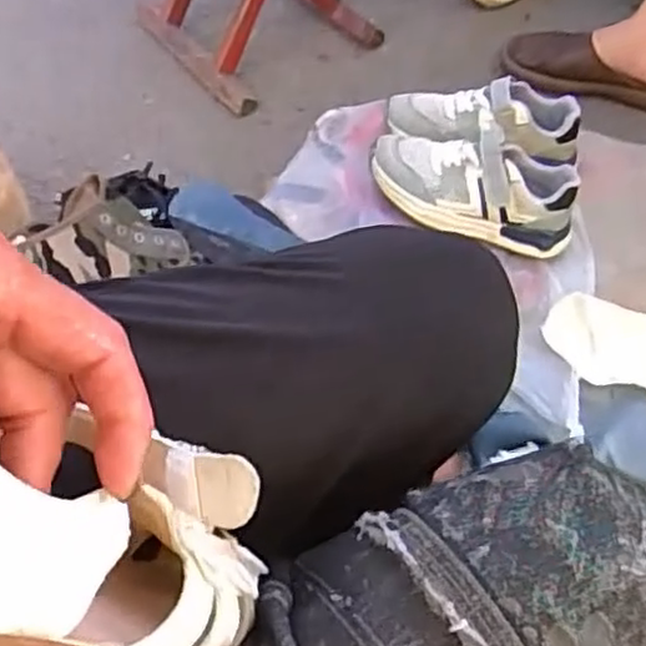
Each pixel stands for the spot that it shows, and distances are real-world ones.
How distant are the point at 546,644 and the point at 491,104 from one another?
2.335 feet

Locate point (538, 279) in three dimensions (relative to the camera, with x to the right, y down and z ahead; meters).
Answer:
(0.223, -0.045, 0.829)

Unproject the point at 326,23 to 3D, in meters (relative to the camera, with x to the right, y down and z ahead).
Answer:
(0.005, -0.490, 1.310)

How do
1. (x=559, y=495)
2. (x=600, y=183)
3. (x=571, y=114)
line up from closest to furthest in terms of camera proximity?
(x=559, y=495) < (x=571, y=114) < (x=600, y=183)

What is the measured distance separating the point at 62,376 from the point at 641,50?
1.16m

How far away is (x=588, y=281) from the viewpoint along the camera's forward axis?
2.781ft

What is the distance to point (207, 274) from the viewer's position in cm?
34.8

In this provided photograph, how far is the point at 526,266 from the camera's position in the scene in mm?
835

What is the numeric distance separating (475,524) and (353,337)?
8.7 cm

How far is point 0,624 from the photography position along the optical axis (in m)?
0.21

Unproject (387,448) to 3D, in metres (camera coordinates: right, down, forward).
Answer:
(0.028, 0.054, 0.345)

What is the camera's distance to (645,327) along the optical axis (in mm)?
841

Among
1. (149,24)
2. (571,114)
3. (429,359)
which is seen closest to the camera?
(429,359)

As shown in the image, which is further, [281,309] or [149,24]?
[149,24]

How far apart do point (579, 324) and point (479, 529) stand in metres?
0.56

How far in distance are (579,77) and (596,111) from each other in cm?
5.7

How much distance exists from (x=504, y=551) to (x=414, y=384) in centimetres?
8.3

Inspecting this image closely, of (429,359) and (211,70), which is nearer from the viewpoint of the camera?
(429,359)

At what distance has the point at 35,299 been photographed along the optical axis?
204 millimetres

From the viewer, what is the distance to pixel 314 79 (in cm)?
124.5

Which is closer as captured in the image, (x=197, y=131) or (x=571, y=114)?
(x=571, y=114)

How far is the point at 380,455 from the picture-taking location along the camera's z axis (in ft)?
1.14

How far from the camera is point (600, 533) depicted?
271mm
